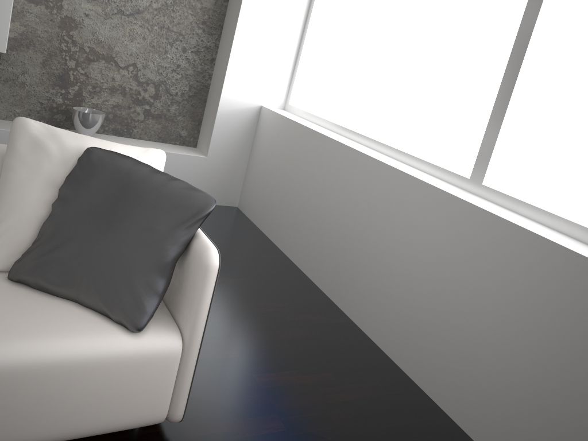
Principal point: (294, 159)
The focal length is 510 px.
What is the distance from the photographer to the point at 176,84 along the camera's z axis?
3.98 m

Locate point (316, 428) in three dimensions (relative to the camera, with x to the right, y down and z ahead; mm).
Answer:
(83, 985, 1853)

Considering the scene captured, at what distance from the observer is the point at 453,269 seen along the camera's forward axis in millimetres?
2206

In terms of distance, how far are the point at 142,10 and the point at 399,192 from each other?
2377mm

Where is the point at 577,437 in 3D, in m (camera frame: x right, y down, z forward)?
(0.94, 0.92, 1.68)

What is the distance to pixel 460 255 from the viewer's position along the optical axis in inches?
86.0

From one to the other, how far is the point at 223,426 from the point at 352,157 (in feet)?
5.32

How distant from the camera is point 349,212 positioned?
114 inches

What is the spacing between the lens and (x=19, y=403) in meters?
1.32

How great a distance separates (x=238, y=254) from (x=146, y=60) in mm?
1667

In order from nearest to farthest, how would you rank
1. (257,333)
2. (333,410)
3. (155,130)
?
1. (333,410)
2. (257,333)
3. (155,130)

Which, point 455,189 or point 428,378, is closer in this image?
point 428,378

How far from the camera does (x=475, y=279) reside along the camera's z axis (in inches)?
82.8

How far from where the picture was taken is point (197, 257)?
154cm

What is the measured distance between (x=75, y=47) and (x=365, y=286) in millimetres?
2579

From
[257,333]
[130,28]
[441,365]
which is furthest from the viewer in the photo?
[130,28]

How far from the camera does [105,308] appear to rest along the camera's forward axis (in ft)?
4.97

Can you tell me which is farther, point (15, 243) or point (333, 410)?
point (333, 410)

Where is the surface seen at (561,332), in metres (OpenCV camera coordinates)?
(0.94, 0.60, 1.77)

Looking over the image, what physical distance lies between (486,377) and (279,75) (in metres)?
2.71

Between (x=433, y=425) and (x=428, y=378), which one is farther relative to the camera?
(x=428, y=378)

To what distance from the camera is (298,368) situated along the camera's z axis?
2.19 metres

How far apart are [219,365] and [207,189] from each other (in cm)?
210
